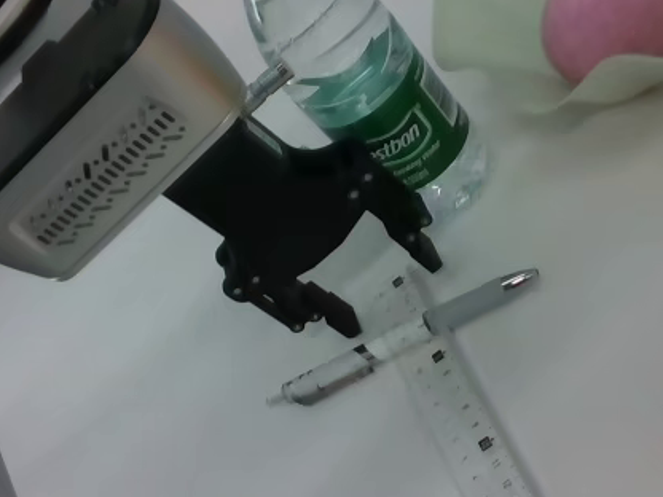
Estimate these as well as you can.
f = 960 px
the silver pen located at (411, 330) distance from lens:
45.2 centimetres
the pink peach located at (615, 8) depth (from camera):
42.1 centimetres
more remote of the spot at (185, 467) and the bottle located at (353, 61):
the spot at (185, 467)
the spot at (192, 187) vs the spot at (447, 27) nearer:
the spot at (192, 187)
